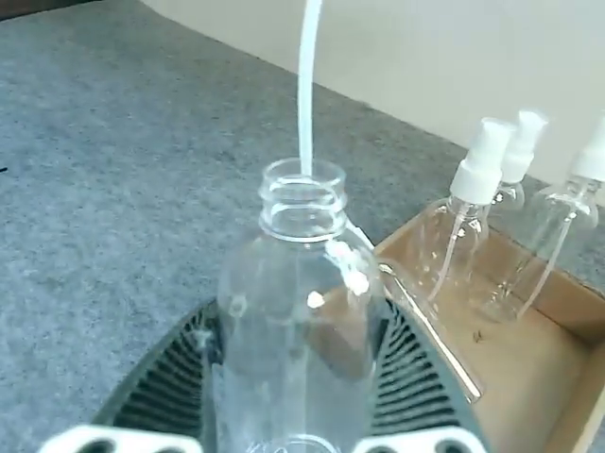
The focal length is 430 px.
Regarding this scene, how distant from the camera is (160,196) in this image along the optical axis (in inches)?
14.09

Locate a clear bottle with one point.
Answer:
(301, 284)

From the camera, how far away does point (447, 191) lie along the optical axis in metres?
0.414

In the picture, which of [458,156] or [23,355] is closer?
[23,355]

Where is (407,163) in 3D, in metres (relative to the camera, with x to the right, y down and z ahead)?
(0.097, -0.065, 0.439)

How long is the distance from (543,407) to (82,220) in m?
0.345

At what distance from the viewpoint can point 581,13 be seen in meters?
0.366

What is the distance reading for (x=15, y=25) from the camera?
561 millimetres

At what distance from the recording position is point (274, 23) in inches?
21.40

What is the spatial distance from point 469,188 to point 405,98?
1.006 ft

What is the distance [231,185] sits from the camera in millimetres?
380

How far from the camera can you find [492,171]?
215 millimetres

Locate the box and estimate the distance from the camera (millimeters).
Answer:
(529, 378), 276 millimeters

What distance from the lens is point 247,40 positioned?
58.1 centimetres

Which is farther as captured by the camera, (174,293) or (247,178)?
(247,178)

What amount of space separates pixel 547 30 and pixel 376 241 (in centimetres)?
25.1

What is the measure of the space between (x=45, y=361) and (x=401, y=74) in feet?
1.408

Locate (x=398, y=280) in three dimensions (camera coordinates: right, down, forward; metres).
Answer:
(0.050, 0.032, 0.253)

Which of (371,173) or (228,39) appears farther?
(228,39)
